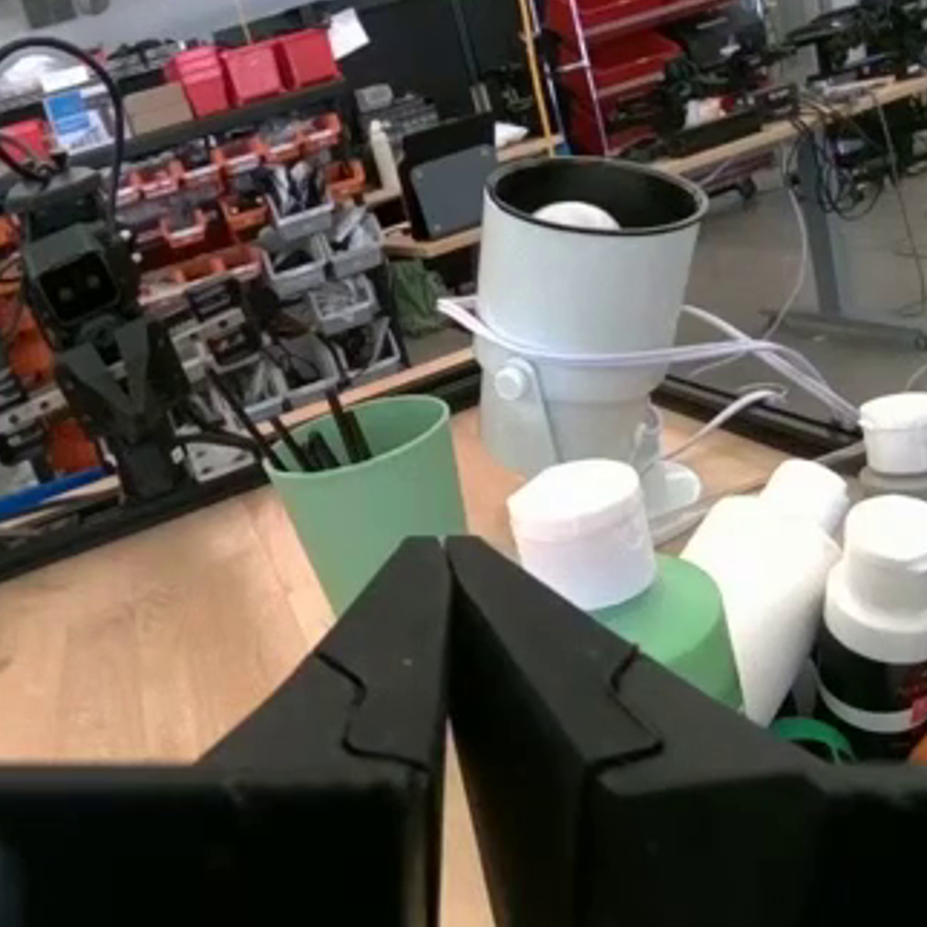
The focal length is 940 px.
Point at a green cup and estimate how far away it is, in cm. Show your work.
Location: (384, 499)
Opposite edges: (298, 534), (453, 457)
Size in the image = √((453 - 298)² + (534 - 457)²) = 173 px
Actual size ≈ 7.5 cm
Depth = focal length · actual size / size in the image = 940 · 7.5 / 173 = 40.8 cm
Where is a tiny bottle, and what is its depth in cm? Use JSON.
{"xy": [891, 608], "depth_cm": 26.7}
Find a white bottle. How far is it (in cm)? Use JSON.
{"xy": [761, 542], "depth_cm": 30.2}
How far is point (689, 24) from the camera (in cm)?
452.1
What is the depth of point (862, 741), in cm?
28.3
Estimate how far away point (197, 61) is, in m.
2.146
